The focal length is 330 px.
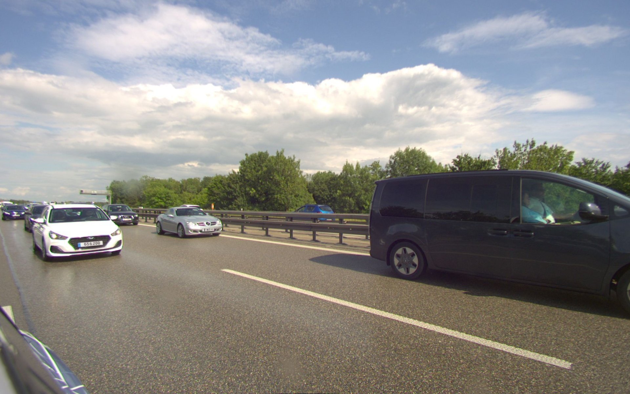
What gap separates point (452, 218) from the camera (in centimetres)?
545

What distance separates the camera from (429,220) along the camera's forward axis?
19.1ft

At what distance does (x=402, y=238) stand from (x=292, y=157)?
1959 inches

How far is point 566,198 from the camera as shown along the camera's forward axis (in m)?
4.47

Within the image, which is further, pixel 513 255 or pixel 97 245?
pixel 97 245

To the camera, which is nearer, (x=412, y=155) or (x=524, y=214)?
(x=524, y=214)

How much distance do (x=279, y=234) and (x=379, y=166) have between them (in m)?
40.0

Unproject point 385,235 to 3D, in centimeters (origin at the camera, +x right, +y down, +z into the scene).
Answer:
(147, 76, 642)

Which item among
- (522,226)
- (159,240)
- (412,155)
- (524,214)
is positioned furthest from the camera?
(412,155)

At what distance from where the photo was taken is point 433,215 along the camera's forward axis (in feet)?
19.5

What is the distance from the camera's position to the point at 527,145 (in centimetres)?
3063

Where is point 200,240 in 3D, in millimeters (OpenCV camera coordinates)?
(-4395, 1748, 13086)

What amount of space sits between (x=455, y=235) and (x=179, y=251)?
7.88 metres

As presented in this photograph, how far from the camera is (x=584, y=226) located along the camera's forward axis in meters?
4.33

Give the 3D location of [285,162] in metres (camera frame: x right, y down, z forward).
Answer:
(-4.17, -5.46, 54.85)

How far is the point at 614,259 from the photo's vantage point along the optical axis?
13.5 feet

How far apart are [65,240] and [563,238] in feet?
35.1

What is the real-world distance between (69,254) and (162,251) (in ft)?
7.53

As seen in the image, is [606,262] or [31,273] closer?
[606,262]

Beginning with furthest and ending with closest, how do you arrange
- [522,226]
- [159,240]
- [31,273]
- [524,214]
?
[159,240]
[31,273]
[524,214]
[522,226]

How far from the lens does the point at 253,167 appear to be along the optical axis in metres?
61.6

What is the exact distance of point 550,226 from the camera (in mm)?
4586

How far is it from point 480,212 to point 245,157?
6235 centimetres
